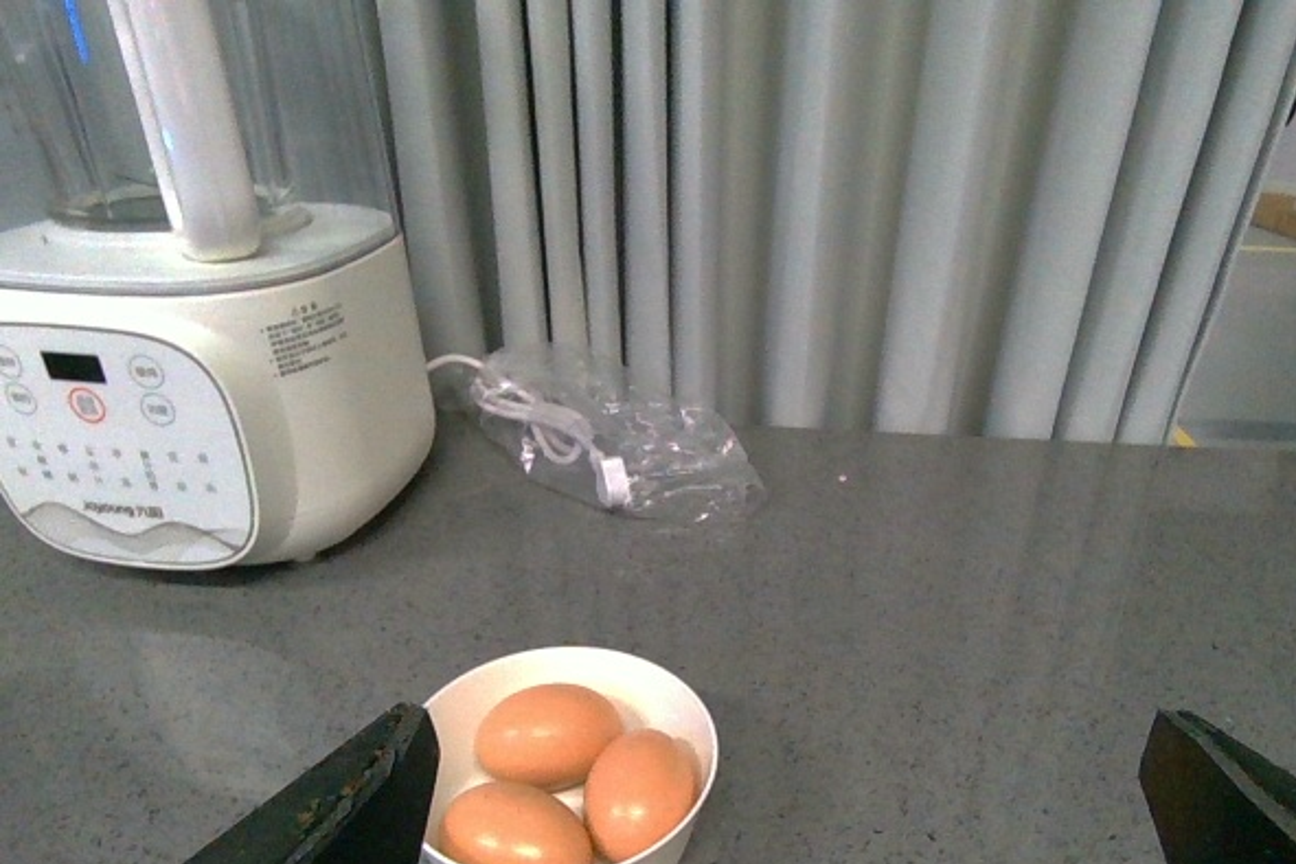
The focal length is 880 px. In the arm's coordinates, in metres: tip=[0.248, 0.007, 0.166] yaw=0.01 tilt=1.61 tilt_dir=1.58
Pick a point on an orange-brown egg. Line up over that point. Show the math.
Orange-brown egg: at (641, 788)
Going straight down, the gripper lands: below the image
Offset right in the image: about -0.033 m
Offset up in the image: about 0.155 m
Image right, in the arm's axes = (cos(yaw), sin(yaw)) = (cos(0.01), sin(0.01)) = (1.000, 0.010)
Image up, in the arm's axes = (-sin(yaw), cos(yaw)) = (-0.010, 1.000)
Move = offset right * image right + offset up * image up = -0.033 * (1.000, 0.010) + 0.155 * (-0.010, 1.000) = (-0.035, 0.155) m
Goal = tip + move = (0.248, 0.007) + (-0.035, 0.155) = (0.213, 0.162) m
Distance to move = sqrt((-0.035)^2 + 0.155^2) = 0.159 m
Lined up before the move (within 0.02 m)? 0.159 >= 0.02, so no
